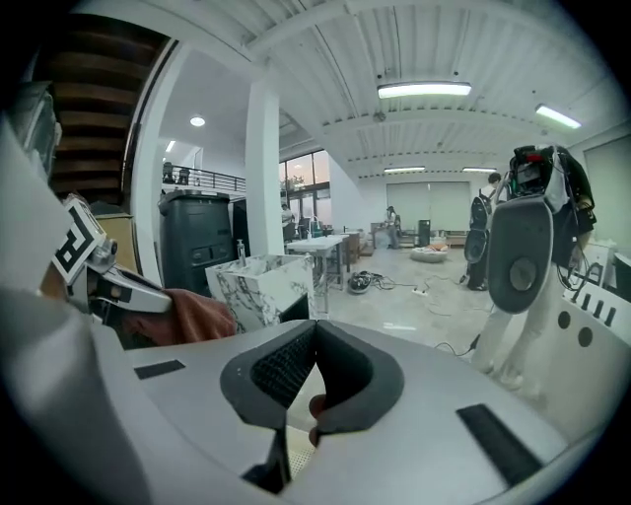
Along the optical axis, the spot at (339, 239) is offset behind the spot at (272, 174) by 0.90 meters.
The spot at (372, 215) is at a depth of 5.55 meters.
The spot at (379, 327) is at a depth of 1.28 meters.
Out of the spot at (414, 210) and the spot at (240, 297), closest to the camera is the spot at (240, 297).
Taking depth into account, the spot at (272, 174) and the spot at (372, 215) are 5.06 meters apart.
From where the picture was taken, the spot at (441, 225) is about 4.59 meters away.
